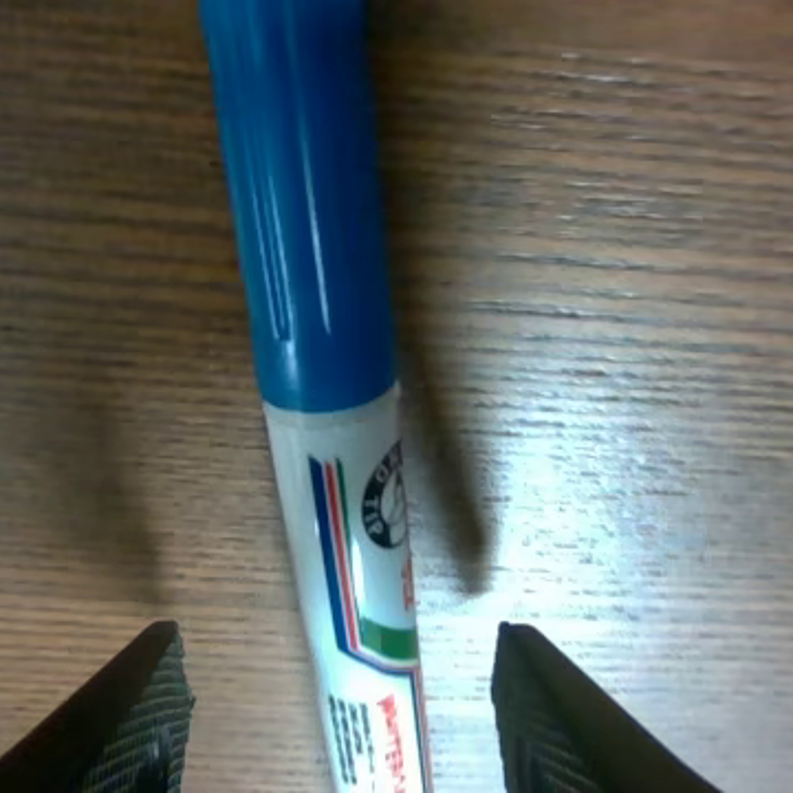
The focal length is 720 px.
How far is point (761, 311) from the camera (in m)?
0.086
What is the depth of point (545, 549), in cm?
10.1
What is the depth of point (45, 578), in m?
0.100
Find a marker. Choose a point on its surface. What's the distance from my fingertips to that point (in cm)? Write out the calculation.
Where the fingertips would meet: at (342, 656), depth ≈ 9.5 cm
Marker: at (289, 58), depth ≈ 6.1 cm
Ahead = object depth - fingertip depth = 6.1 - 9.5 = -3.4 cm
Right of the fingertips ≈ -0.4 cm
Down from the fingertips ≈ -6.3 cm
Distance = √(ahead² + right² + down²) = √((-3.4)² + (-0.4)² + (-6.3)²) = 7.2 cm
